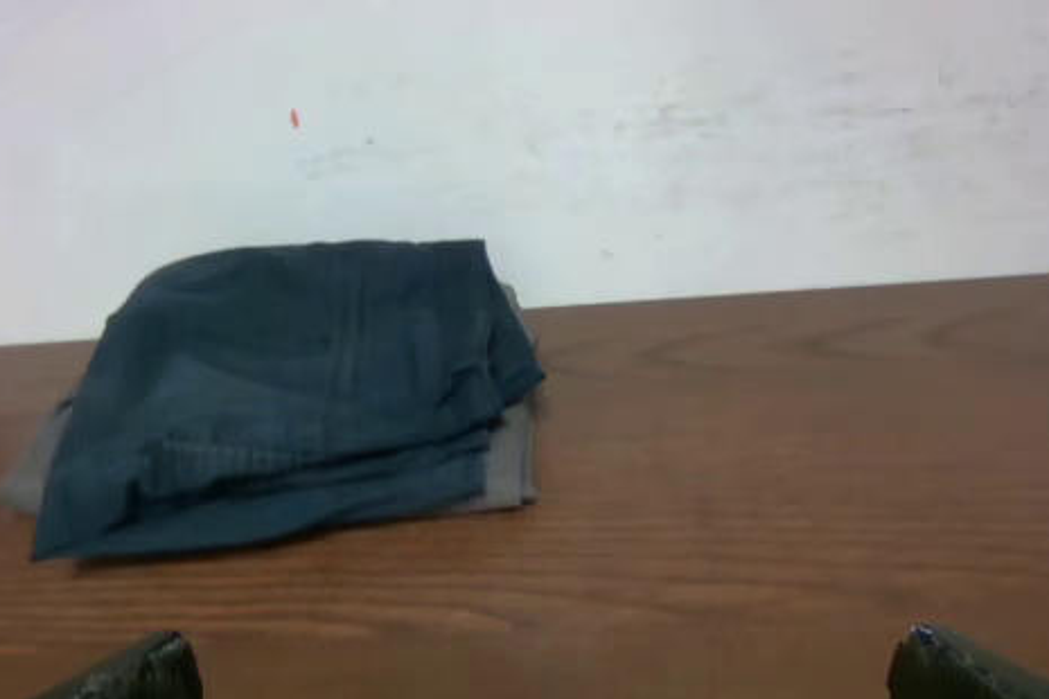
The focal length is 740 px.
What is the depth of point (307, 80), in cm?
51.5
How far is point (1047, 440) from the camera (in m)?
0.407
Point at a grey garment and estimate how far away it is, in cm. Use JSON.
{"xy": [508, 492], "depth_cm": 38.5}
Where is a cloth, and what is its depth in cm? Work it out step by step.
Position in the image: (307, 370)
Edges: (73, 409), (539, 380)
Size in pixels = sqrt((539 - 73)^2 + (409 - 380)^2) = 467 px
Real size: about 25.9 cm
Distance = focal length * real size / size in pixels = 740 * 25.9 / 467 = 41.0 cm
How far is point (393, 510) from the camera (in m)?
0.384
